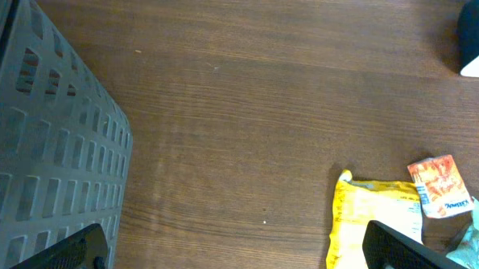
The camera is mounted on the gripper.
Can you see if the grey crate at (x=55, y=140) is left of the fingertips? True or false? True.
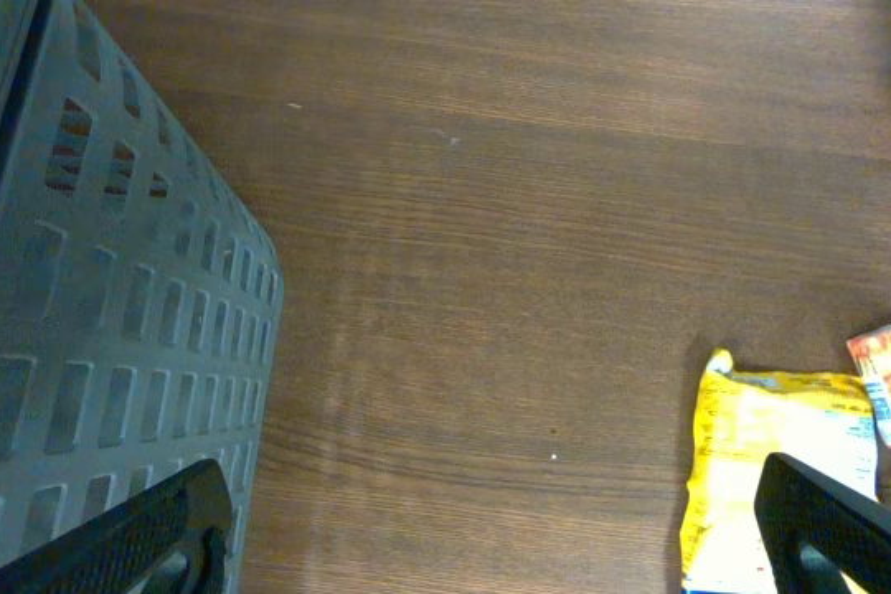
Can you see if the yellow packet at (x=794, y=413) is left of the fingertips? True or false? False.
